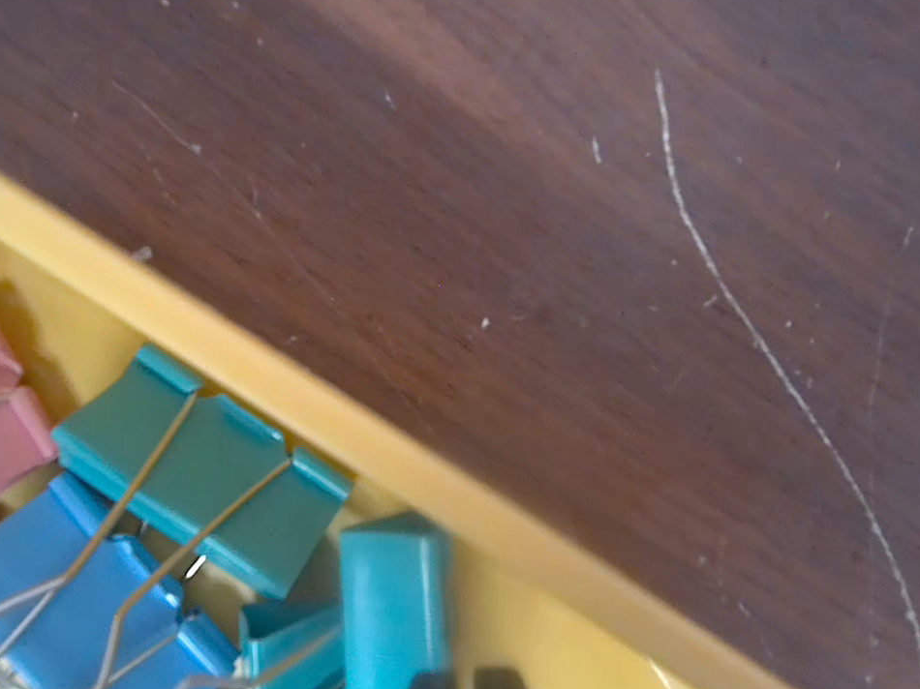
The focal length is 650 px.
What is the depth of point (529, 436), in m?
0.15
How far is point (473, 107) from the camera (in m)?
0.15
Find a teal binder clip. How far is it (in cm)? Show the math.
Location: (223, 458)
Edge pixels: (96, 399), (315, 548)
Span in pixels = √((315 − 96)² + (548 − 399)²) = 265 px
Real span ≈ 5.2 cm
Depth = focal length × real span / span in pixels = 650 × 5.2 / 265 = 12.8 cm
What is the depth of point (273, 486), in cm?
13.5
